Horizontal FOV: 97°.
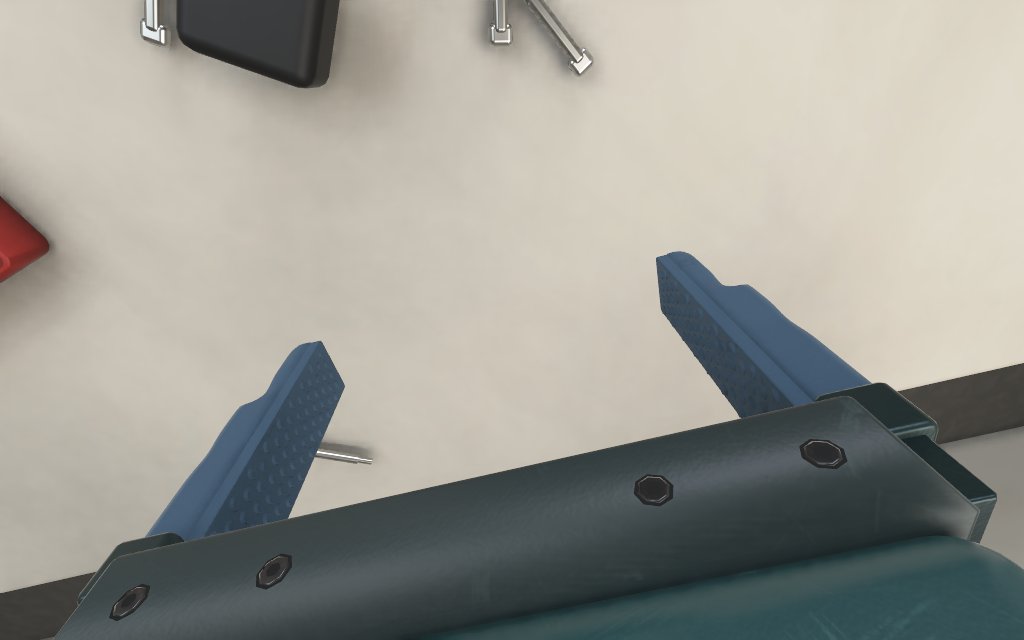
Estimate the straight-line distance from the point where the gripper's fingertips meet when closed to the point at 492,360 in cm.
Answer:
23.0

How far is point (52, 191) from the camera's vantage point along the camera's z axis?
29.6 centimetres

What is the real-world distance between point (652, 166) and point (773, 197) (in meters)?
0.09

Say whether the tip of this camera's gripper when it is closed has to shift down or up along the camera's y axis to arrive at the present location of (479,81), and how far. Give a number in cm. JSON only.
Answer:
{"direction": "up", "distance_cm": 14.8}

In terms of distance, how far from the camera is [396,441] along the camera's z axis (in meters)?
0.41

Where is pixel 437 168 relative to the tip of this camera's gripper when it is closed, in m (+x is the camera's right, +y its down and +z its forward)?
(-0.043, -0.102, 0.152)

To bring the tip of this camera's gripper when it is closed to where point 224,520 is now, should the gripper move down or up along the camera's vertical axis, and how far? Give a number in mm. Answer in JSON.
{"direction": "down", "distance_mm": 39}

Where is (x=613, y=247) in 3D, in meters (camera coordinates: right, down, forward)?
(0.075, -0.054, 0.339)

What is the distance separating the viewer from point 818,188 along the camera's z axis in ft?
1.07

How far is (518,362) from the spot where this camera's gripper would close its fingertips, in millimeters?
233

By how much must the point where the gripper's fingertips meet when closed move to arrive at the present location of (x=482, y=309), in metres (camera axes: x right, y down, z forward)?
(-0.016, -0.010, 0.204)

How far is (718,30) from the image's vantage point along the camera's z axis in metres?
0.28

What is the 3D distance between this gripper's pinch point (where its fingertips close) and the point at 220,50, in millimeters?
197

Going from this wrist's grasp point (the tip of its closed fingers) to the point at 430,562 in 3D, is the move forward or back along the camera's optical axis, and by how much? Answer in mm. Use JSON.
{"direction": "back", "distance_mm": 97}

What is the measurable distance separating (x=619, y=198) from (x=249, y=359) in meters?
0.31

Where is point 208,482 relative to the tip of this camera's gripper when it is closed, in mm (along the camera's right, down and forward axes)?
(-59, 34, -53)

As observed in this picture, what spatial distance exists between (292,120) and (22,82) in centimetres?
15.0

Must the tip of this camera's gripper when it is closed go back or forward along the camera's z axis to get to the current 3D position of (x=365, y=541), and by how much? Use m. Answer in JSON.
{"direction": "back", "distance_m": 0.092}

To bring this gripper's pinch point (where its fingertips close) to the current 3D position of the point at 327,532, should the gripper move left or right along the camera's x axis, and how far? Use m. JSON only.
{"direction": "left", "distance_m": 0.019}

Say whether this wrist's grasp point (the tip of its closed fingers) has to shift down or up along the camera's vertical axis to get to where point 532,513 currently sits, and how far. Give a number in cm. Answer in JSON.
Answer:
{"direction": "down", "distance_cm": 2.3}
